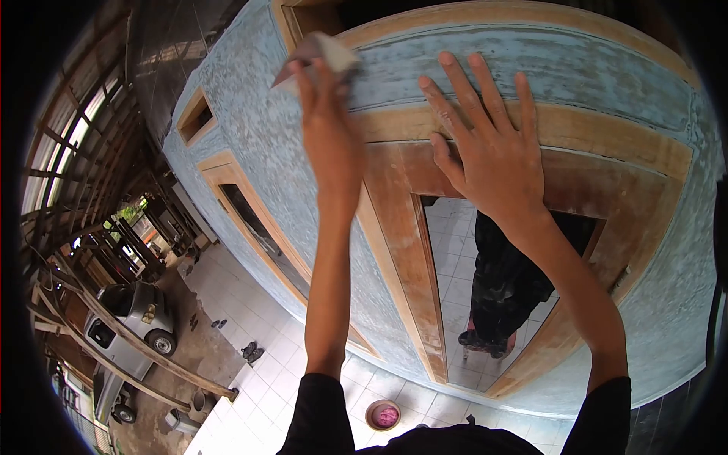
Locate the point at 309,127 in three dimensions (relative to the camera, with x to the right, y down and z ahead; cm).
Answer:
(-6.9, -10.7, 21.4)

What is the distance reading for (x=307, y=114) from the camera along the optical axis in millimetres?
217

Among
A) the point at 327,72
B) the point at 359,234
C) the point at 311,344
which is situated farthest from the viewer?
the point at 359,234

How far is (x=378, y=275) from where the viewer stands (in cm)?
51.9

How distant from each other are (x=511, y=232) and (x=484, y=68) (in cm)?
15.6

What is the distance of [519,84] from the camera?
0.14 meters

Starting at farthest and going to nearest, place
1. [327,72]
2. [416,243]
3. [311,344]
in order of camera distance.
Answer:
[416,243] > [311,344] > [327,72]

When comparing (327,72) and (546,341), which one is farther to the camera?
(546,341)

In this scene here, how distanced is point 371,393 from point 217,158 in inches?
82.67

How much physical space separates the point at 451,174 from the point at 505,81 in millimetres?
108

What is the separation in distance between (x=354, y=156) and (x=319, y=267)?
0.456ft

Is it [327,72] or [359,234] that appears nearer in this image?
[327,72]

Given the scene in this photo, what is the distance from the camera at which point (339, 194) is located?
0.24 m

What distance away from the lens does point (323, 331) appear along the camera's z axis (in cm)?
29.9

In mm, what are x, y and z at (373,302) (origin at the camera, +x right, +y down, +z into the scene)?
(-8, 204, 660)

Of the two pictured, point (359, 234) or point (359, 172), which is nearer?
point (359, 172)

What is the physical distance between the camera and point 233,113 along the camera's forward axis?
0.36 m

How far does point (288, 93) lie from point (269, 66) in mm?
55

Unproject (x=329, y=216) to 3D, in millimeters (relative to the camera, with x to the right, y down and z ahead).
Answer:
(-52, -18, 254)

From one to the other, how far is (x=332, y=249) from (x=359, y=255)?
23.4 centimetres

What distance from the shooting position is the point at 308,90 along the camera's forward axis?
0.22 m

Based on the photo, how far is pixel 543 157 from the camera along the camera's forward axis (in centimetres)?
17.6

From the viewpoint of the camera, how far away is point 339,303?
29.7cm
